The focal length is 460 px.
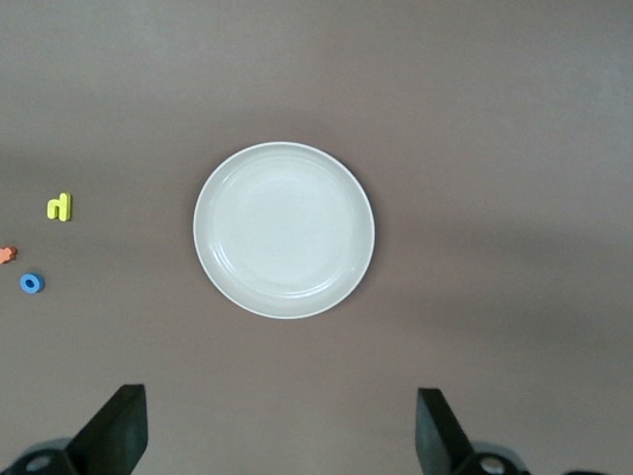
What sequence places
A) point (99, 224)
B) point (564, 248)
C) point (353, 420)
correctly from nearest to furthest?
point (564, 248) → point (99, 224) → point (353, 420)

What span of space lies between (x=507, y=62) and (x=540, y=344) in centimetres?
31.9

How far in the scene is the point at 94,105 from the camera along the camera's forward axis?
1.661 feet

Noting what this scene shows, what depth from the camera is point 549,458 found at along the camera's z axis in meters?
0.574

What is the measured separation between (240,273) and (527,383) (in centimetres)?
36.6

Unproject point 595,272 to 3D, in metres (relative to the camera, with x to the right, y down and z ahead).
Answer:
(0.311, 0.038, 0.510)

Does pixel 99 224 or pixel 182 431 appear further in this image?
pixel 182 431

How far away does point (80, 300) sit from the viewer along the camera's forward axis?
571 millimetres

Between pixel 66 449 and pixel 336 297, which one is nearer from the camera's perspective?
pixel 66 449

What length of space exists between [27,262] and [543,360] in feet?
2.077

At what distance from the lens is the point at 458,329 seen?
1.771ft

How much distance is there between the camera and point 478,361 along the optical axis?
1.799 ft

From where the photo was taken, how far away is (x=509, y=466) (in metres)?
0.105

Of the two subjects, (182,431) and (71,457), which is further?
(182,431)

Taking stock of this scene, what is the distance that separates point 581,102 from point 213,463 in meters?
0.621

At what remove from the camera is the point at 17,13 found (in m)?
0.487

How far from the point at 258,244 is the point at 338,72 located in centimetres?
20.8

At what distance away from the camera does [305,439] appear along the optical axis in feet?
1.958

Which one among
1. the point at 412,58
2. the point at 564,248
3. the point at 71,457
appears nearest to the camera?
the point at 71,457

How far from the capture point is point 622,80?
18.02 inches

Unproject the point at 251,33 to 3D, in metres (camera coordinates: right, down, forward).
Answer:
(-0.067, -0.212, 0.474)

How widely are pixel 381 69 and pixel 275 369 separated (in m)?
0.371

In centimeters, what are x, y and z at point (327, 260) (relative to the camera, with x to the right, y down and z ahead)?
(1.3, 2.6, 52.6)
